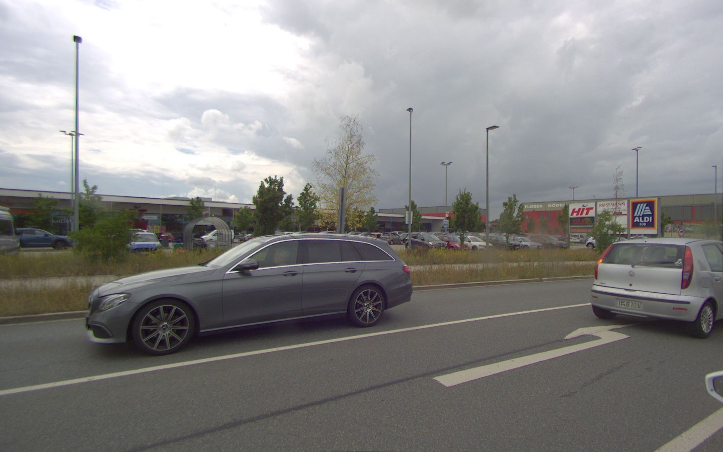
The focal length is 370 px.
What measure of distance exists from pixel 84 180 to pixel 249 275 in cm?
3234

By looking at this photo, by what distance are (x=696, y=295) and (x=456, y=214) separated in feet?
78.7

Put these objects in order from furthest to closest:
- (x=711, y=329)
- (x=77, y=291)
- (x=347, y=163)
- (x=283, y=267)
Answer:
(x=347, y=163), (x=77, y=291), (x=711, y=329), (x=283, y=267)

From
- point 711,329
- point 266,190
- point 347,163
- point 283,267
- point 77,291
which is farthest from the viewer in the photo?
point 266,190

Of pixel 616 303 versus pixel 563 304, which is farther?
pixel 563 304

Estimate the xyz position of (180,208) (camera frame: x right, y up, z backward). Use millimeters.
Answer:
(-31221, 3255, -63080)

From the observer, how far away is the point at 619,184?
28.1m

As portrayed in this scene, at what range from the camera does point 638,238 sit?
46059 mm

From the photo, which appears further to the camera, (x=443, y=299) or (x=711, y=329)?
(x=443, y=299)

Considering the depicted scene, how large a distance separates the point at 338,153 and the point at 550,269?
1073cm

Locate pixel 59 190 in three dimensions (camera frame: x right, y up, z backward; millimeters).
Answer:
(-39327, 4812, -47870)

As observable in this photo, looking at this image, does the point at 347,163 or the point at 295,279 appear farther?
the point at 347,163

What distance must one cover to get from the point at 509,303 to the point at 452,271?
4692 mm

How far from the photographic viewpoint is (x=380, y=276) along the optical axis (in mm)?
6190

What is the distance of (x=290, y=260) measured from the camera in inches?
210

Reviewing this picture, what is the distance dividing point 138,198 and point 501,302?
194ft

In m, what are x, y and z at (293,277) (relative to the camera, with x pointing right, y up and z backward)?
(-1.04, -0.68, -5.41)

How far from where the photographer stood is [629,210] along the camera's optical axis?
30799 mm

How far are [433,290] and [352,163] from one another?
32.3 feet

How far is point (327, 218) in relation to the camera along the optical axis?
17534 mm

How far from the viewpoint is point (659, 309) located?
568cm

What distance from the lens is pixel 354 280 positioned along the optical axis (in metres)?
5.81

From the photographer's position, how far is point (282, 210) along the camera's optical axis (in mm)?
22175
